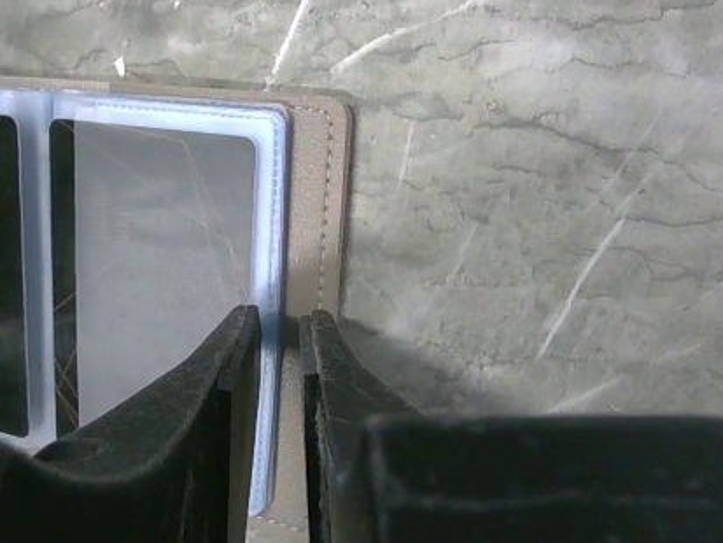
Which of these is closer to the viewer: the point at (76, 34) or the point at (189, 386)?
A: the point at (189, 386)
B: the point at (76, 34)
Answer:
A
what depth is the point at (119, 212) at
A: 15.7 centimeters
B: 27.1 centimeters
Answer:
A
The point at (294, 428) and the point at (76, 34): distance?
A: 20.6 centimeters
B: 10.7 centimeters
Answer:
B
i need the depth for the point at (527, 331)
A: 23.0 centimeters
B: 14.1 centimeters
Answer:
B
